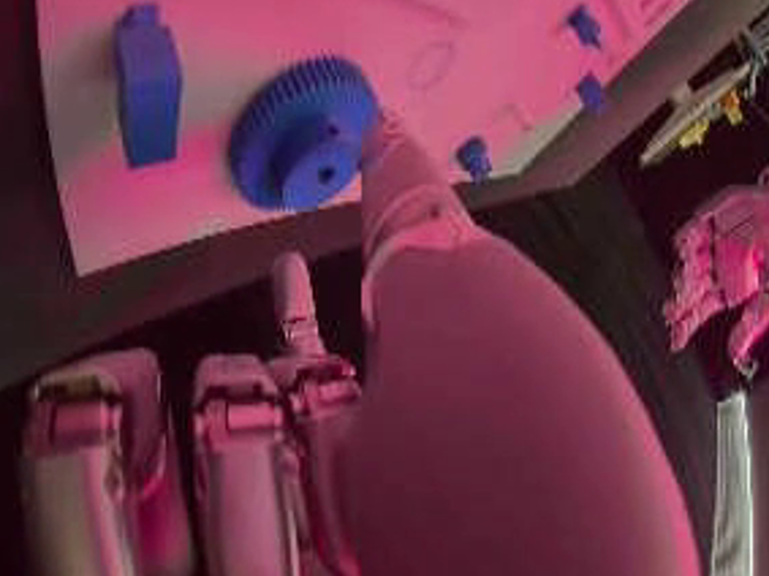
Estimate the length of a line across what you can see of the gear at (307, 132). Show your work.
Actual size ≈ 5.9 cm
Edge pixels: (243, 197), (364, 76)
Size in the image = √((364 − 243)² + (197 − 76)²) = 171 px
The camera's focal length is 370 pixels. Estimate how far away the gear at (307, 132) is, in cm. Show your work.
Depth = focal length × actual size ÷ size in the image = 370 × 5.9 ÷ 171 = 12.8 cm
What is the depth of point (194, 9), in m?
0.07
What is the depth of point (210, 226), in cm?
15.4
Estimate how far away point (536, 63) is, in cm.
19.7
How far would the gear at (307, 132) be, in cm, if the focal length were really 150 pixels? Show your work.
Depth = focal length × actual size ÷ size in the image = 150 × 5.9 ÷ 171 = 5.2 cm
